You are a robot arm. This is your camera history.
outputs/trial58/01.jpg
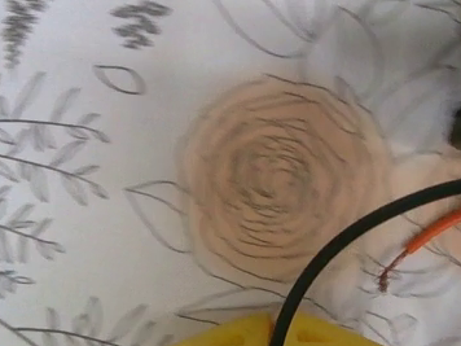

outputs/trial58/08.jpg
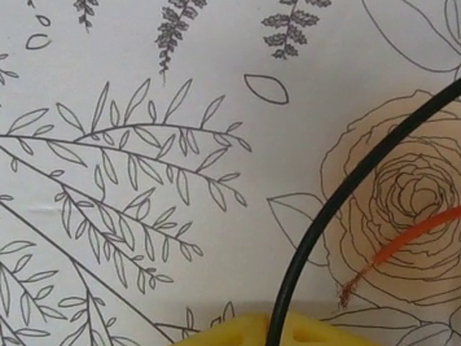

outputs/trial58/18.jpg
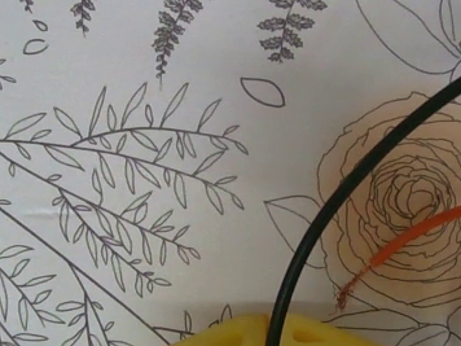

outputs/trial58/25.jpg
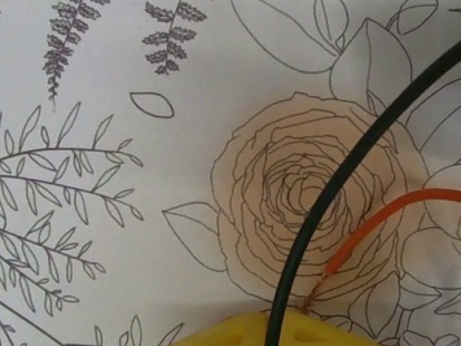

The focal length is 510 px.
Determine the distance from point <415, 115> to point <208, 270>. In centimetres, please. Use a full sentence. The estimated distance from point <208, 270> to point <415, 115> is 4.9 centimetres.
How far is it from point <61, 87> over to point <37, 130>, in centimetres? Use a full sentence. The vector from point <61, 87> to point <37, 130> has a length of 1.0 centimetres.
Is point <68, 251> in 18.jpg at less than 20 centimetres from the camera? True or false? True
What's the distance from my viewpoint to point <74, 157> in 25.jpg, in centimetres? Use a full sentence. The depth of point <74, 157> in 25.jpg is 10.0 centimetres.
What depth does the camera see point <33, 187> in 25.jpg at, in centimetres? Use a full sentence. Judging by eye, point <33, 187> in 25.jpg is 10.1 centimetres from the camera.
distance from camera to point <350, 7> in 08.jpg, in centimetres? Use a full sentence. The distance from the camera to point <350, 7> in 08.jpg is 9.1 centimetres.
